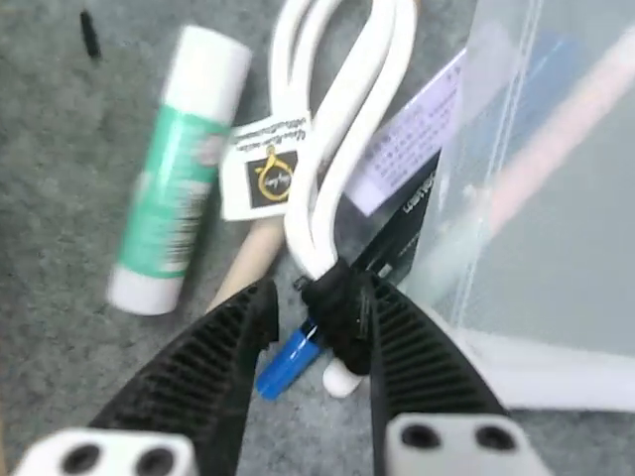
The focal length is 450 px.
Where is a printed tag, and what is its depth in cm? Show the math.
Location: (259, 164)
Endpoints: (243, 219), (274, 116)
Size in pixels = √((274 - 243)² + (219 - 116)²) = 108 px
Actual size ≈ 3.0 cm
Distance from the camera = focal length · actual size / size in pixels = 450 · 3.0 / 108 = 12.5 cm
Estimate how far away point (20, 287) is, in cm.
14.9
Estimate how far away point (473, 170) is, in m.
0.135
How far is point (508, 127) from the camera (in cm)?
13.4
